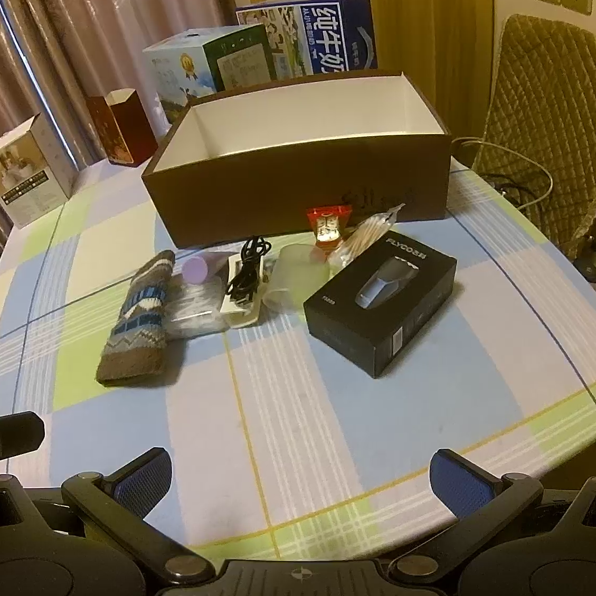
Let's figure out how wide the black shaver box located at [381, 304] is. Answer in a sentence. From the image, the width of the black shaver box located at [381, 304] is estimated at 8.6 centimeters.
camera to the open brown box located at [296, 198] distance pls
Answer in a sentence. The estimated depth of the open brown box located at [296, 198] from the camera is 41.5 centimeters.
Camera distance of the knitted pouch? Answer in a sentence. The distance between the lens and the knitted pouch is 35.2 centimeters.
